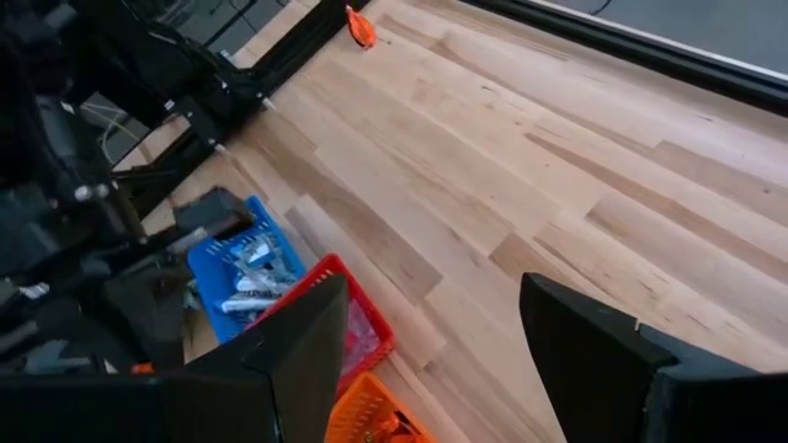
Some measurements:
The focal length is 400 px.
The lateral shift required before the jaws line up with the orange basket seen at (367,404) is 4.2 centimeters left.
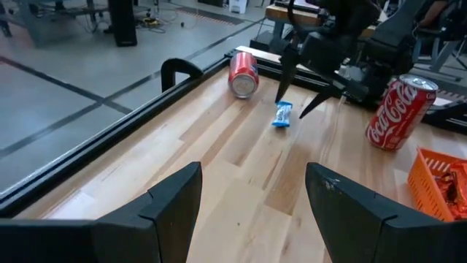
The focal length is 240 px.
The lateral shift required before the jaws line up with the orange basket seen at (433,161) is 28.3 centimeters right.
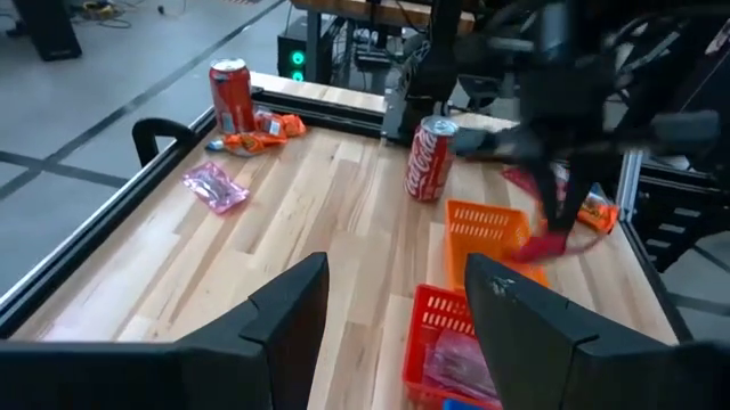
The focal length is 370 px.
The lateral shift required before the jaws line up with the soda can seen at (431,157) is 8.1 centimeters right.
